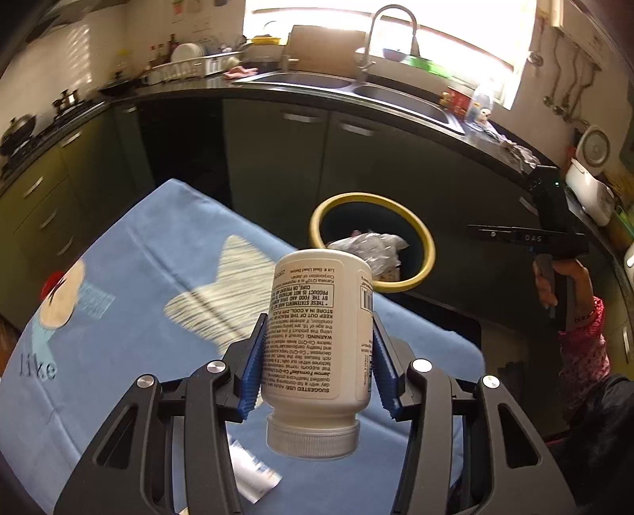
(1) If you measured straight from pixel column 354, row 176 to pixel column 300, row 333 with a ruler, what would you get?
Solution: approx 745 mm
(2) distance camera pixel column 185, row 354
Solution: I'd estimate 216 mm.
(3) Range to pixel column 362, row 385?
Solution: 80 mm from the camera.
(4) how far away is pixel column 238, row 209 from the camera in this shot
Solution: It's roughly 1086 mm from the lens.
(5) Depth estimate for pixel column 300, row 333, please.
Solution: That's 86 mm.
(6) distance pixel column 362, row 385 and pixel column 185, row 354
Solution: approx 211 mm
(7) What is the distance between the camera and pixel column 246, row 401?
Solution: Its depth is about 68 mm.
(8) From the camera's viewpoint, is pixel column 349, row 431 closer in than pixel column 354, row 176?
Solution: Yes
